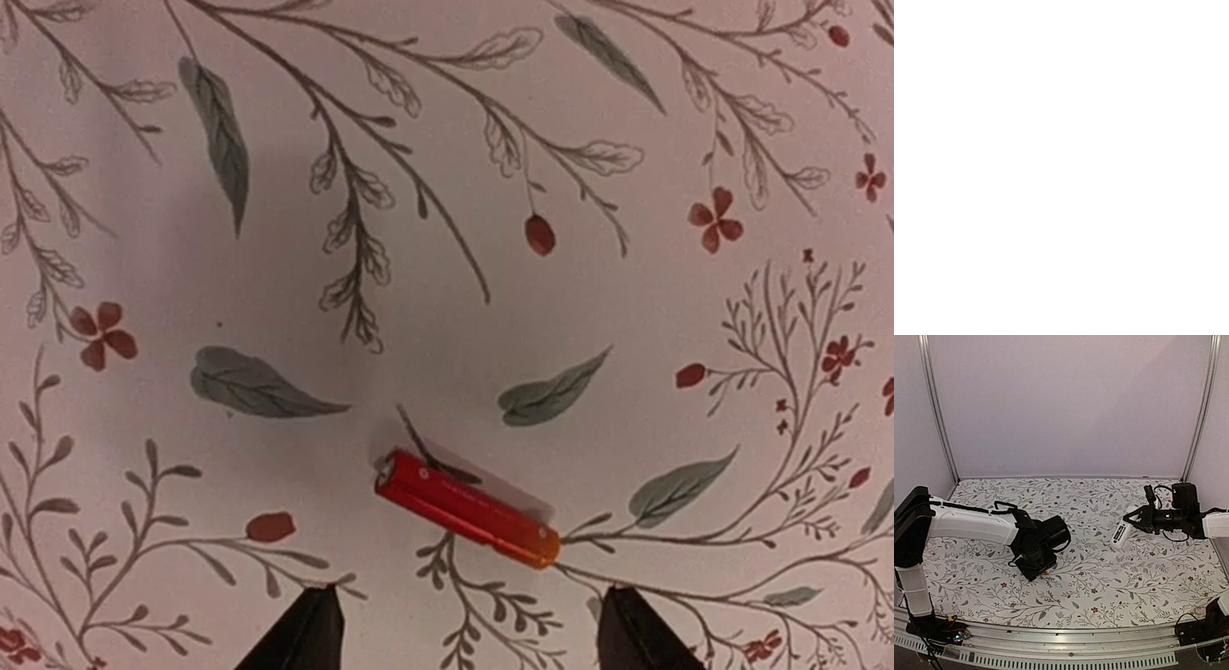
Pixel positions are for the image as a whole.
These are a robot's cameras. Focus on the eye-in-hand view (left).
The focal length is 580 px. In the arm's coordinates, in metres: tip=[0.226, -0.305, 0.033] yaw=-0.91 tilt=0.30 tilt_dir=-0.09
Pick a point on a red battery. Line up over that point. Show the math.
Red battery: pixel (466, 509)
Where the gripper would land: (441, 526)
Offset right in the image ≈ 0.003 m
Offset up in the image ≈ 0.009 m
Image right, in the arm's axes = (cos(yaw), sin(yaw)) = (cos(-0.91), sin(-0.91)) = (0.614, -0.790)
Image up, in the arm's axes = (-sin(yaw), cos(yaw)) = (0.790, 0.614)
Move = offset right * image right + offset up * image up = 0.003 * (0.614, -0.790) + 0.009 * (0.790, 0.614) = (0.009, 0.003) m
Target = tip + move = (0.226, -0.305) + (0.009, 0.003) = (0.235, -0.302) m
Distance to move = sqrt(0.009^2 + 0.003^2) = 0.009 m
Lined up to begin with (within 0.02 m)? 0.009 < 0.02, so yes
